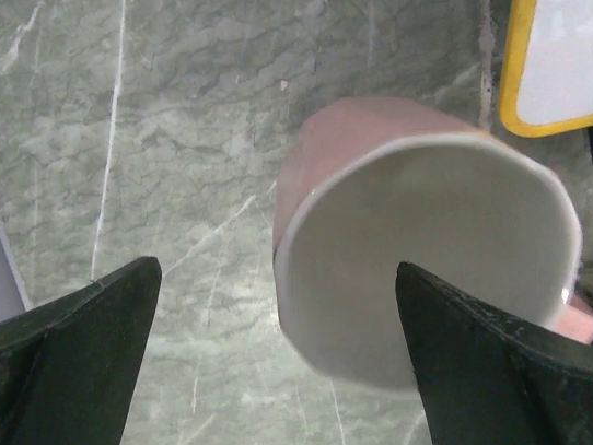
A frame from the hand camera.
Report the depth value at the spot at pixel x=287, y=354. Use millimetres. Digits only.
266
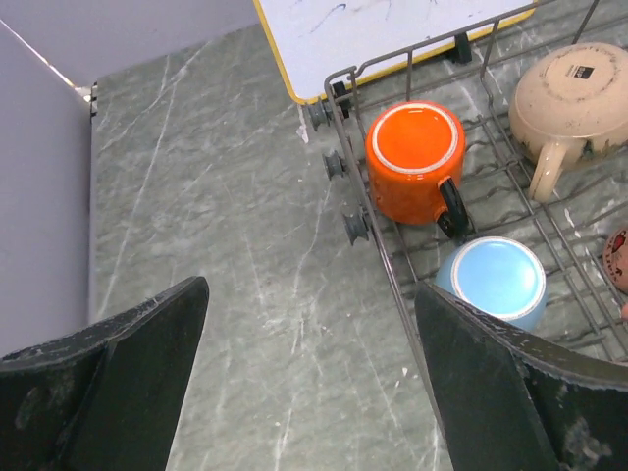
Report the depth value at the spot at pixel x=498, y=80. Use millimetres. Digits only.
434
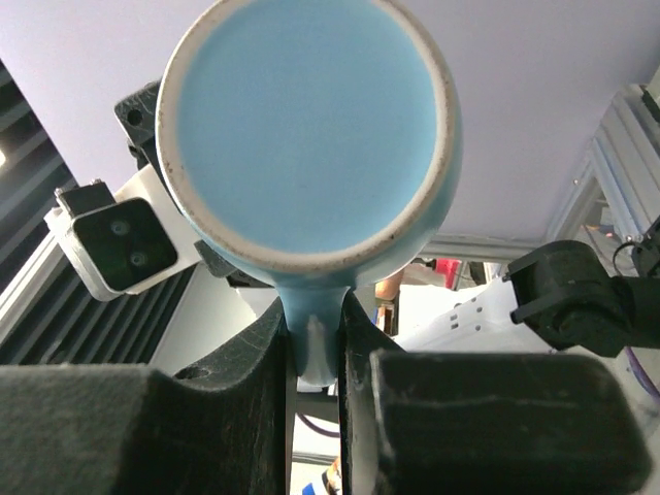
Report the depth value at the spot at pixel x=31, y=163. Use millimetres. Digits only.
1993
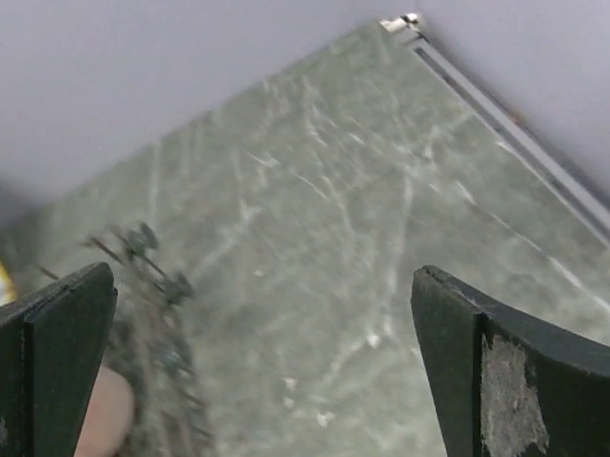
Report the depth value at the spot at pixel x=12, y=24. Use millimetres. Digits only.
497
